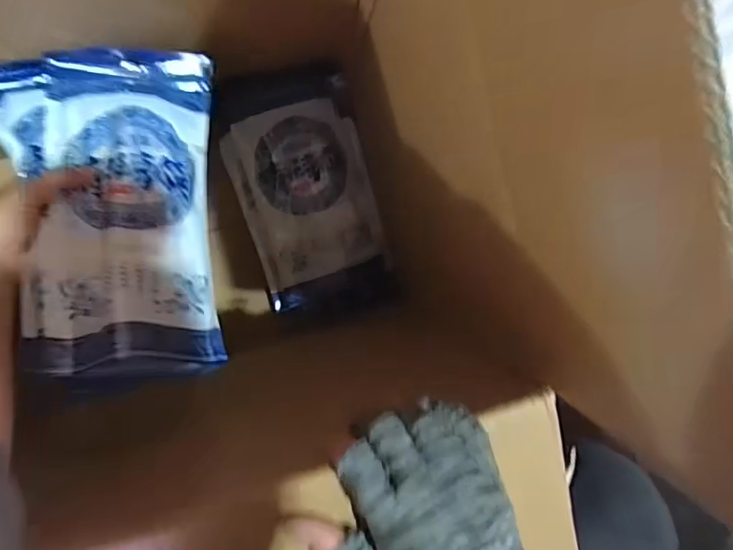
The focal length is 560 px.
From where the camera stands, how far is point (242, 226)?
78.4 centimetres

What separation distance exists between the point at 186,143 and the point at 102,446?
288 mm

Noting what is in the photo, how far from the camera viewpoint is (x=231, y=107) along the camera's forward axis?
28.87 inches

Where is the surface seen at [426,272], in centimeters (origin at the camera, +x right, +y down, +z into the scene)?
(7.9, -0.4, 75.2)

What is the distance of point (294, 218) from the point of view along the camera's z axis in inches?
29.53

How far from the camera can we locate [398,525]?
296 mm

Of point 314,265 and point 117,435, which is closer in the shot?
point 117,435

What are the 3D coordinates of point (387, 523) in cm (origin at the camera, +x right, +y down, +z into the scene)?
(1.1, 13.2, 29.7)

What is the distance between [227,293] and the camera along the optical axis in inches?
31.00

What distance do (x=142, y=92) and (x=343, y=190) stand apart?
1.014 feet

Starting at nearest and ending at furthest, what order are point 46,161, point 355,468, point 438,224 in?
1. point 355,468
2. point 46,161
3. point 438,224

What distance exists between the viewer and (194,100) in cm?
54.4

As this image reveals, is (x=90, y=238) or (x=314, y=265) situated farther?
(x=314, y=265)

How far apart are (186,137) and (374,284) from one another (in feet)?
1.133

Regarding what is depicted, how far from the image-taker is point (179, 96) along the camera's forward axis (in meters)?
0.540

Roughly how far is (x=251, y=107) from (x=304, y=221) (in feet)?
0.552

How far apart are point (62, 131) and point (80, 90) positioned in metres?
0.053

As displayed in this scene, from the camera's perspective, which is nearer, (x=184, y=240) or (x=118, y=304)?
(x=118, y=304)

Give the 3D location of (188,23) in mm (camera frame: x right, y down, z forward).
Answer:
(-178, -250, 547)

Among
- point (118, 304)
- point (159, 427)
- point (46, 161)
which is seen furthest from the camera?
point (159, 427)

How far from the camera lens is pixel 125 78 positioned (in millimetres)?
526

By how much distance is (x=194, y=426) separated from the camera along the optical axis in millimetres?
546

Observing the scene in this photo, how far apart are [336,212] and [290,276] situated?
0.358ft
